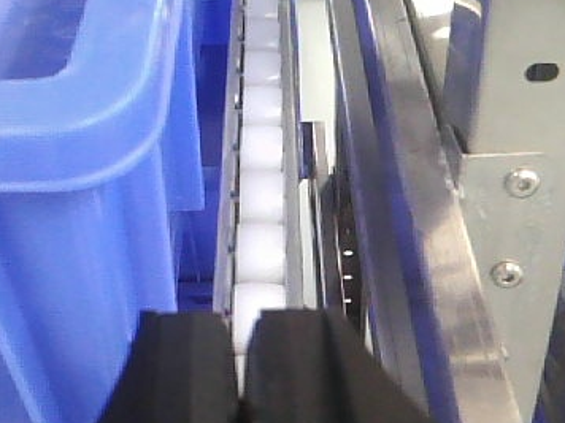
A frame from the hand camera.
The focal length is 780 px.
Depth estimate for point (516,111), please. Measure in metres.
0.308 meters.
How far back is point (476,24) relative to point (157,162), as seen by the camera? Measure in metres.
0.094 meters.
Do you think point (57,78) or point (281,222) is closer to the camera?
Point (57,78).
